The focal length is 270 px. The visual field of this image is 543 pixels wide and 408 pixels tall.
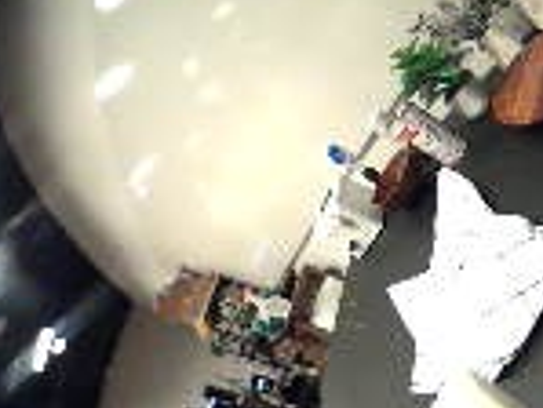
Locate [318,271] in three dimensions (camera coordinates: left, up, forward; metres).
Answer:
(-0.282, -0.417, 1.698)

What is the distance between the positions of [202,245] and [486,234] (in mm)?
2177

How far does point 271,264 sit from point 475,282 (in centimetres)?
184.9

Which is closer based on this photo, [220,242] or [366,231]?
[366,231]

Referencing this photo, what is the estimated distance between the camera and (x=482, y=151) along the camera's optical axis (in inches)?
17.66

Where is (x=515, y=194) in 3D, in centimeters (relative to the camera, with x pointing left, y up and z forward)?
(-35.0, 3.2, 30.5)

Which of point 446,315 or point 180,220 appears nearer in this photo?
point 446,315

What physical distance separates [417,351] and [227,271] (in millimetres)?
2202

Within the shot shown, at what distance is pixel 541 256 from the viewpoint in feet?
0.598

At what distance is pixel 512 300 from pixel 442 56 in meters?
0.487

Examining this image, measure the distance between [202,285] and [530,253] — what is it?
255.1cm

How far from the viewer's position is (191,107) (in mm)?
1360

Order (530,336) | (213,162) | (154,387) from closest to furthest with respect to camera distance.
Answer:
(530,336)
(213,162)
(154,387)

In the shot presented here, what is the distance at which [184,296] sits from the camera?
2.457m

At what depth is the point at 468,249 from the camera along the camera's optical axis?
1.003 ft

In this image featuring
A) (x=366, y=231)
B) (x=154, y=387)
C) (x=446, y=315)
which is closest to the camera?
(x=446, y=315)

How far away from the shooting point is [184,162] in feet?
5.420

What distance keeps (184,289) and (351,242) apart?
80.20 inches

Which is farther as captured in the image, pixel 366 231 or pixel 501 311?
pixel 366 231

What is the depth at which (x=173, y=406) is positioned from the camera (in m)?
4.102

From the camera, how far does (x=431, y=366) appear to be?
0.292 meters

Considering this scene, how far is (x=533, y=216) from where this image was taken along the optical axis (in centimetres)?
25.3

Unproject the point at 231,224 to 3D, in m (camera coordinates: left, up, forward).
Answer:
(0.264, -0.125, 1.892)
